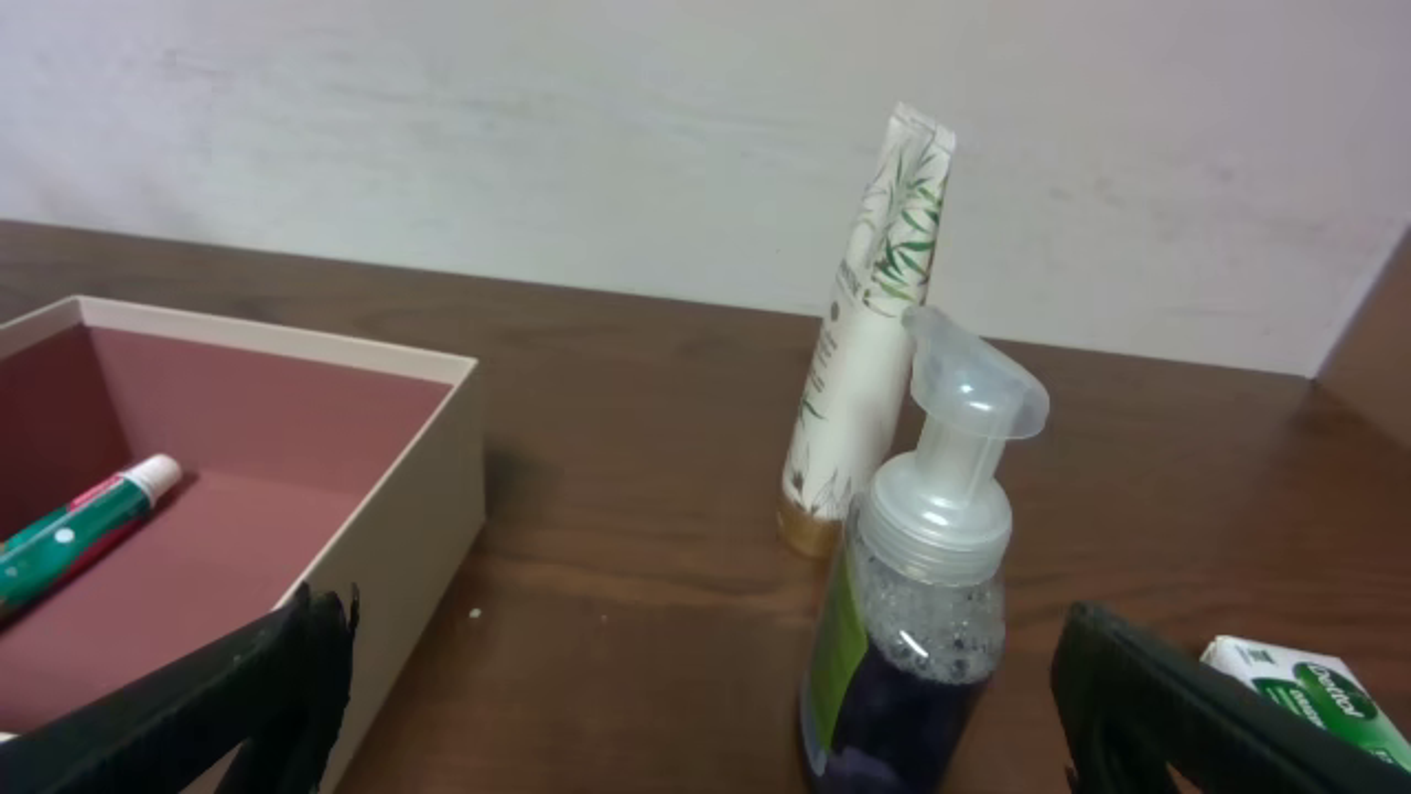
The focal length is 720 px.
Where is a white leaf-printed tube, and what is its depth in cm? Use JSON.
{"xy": [854, 387], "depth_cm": 30.8}
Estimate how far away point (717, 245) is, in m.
0.583
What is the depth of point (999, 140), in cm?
53.2
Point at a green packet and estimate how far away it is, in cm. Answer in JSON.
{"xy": [1306, 680], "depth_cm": 28.4}
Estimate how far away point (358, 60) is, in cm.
52.0
